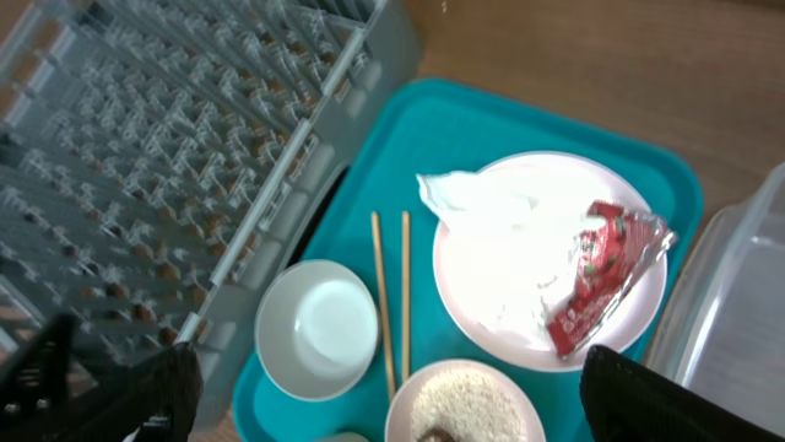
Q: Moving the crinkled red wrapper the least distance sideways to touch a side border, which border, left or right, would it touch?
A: right
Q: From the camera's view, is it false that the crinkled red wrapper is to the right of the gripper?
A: no
